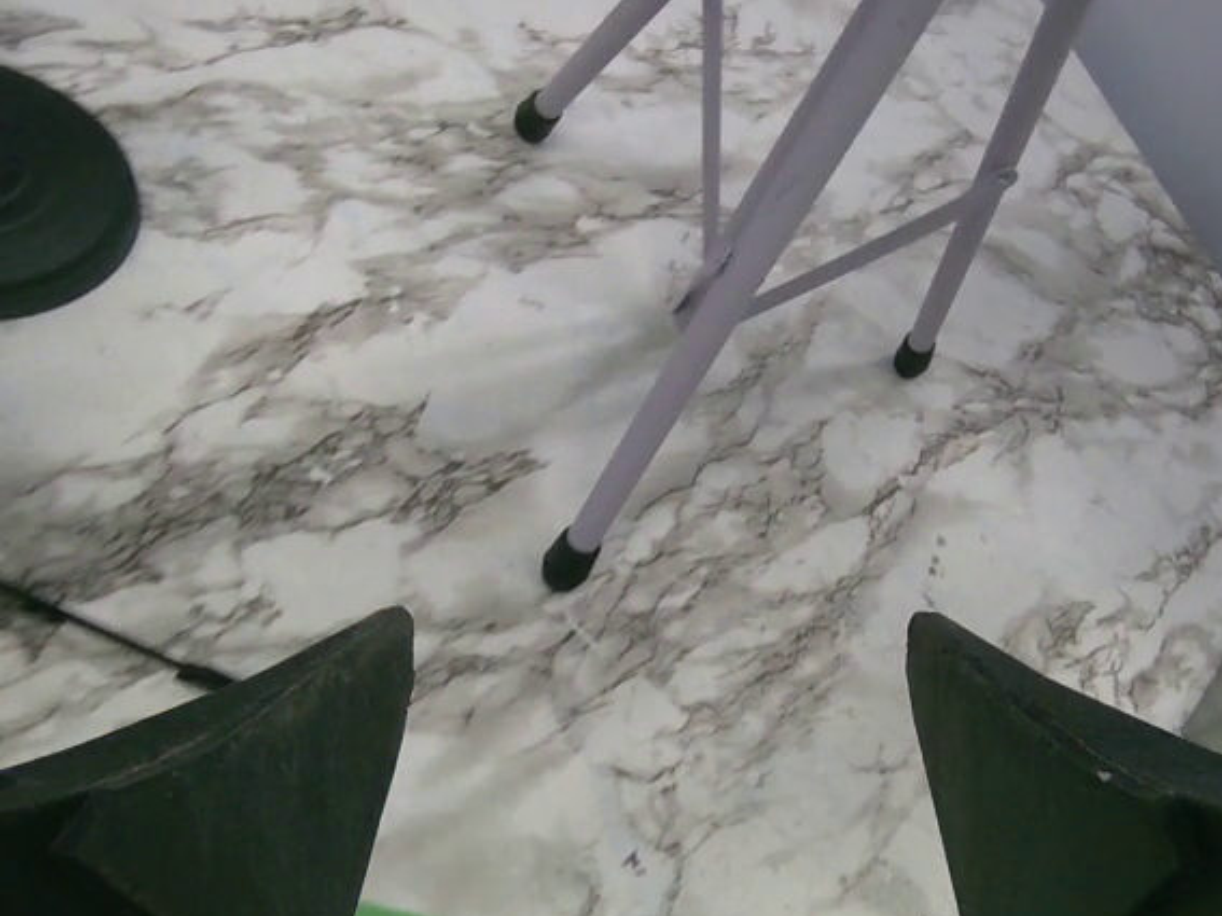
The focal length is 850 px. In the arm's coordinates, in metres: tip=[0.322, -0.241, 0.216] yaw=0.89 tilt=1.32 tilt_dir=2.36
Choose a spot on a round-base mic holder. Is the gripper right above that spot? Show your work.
Round-base mic holder: pixel (70, 197)
Going straight down, the gripper lands at: (483, 779)
Offset right in the image ≈ -0.182 m
Offset up in the image ≈ 0.204 m
Image right, in the arm's axes = (cos(yaw), sin(yaw)) = (cos(0.89), sin(0.89)) = (0.629, 0.777)
Image up, in the arm's axes = (-sin(yaw), cos(yaw)) = (-0.777, 0.629)
Move = offset right · image right + offset up · image up = -0.182 · (0.629, 0.777) + 0.204 · (-0.777, 0.629) = (-0.273, -0.013) m
Goal = tip + move = (0.322, -0.241) + (-0.273, -0.013) = (0.049, -0.254) m
Length of the move = √((-0.273)² + (-0.013)²) = 0.273 m
Lined up (within 0.02 m)? 0.273 ≥ 0.02, so no
